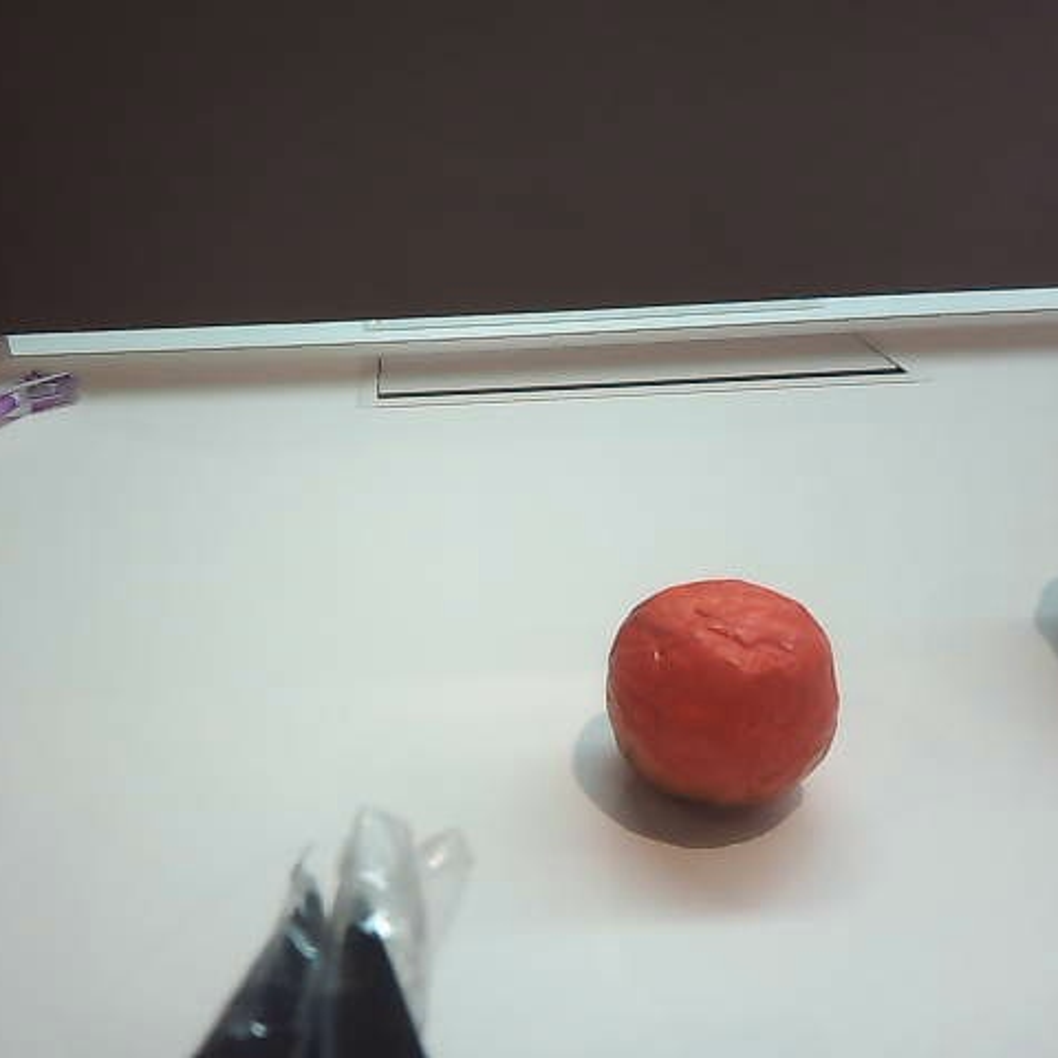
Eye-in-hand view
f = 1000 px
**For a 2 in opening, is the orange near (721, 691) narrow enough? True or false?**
false

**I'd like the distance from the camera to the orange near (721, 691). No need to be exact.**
30 cm

